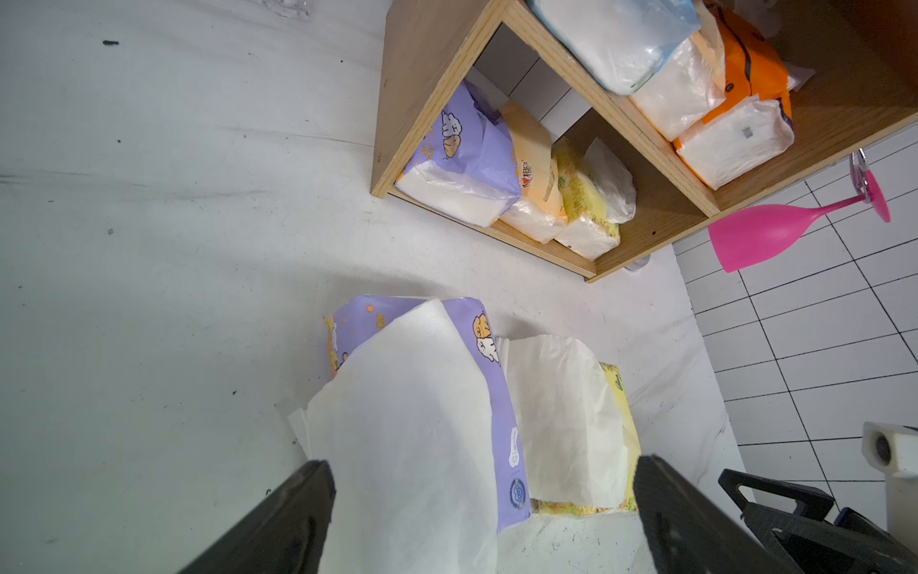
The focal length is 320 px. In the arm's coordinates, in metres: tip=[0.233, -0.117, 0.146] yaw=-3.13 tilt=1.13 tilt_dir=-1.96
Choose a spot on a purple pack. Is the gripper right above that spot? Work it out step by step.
Purple pack: pixel (365, 315)
Going straight down, the gripper lands at: (323, 476)
Gap right in the picture ≈ -0.012 m (measured in the arm's xy plane; from this camera angle, the point appears right of the landing spot)
Gap up in the picture ≈ 0.070 m
Picture right, in the arm's axes = (cos(yaw), sin(yaw)) = (cos(-3.13), sin(-3.13)) = (-1.000, -0.012)
Picture up, in the arm's axes = (-sin(yaw), cos(yaw)) = (0.012, -1.000)
Move = gap right · picture right + gap up · picture up = -0.012 · (-1.000, -0.012) + 0.070 · (0.012, -1.000) = (0.013, -0.070) m
Goal = tip + move = (0.233, -0.117) + (0.013, -0.070) = (0.246, -0.187) m
Length of the move = √(0.013² + (-0.070)²) = 0.071 m
Lined up (within 0.02 m)? 0.071 ≥ 0.02, so no
